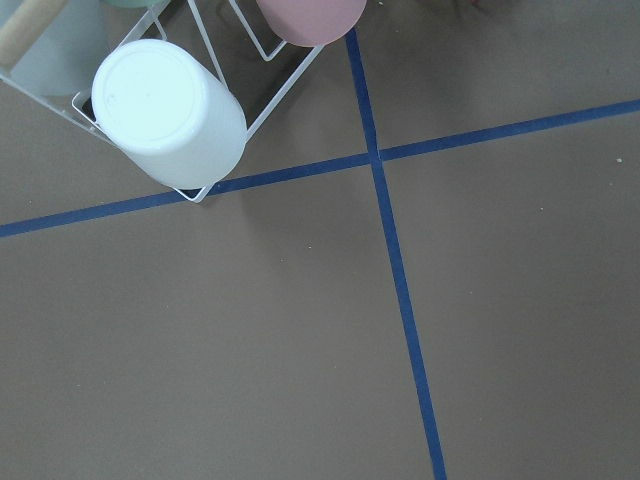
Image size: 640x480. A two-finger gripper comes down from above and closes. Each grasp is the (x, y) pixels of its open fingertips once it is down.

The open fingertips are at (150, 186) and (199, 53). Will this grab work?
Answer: Yes

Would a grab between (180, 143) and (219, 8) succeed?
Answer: No

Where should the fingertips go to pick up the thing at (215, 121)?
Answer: [[123, 173], [225, 65]]

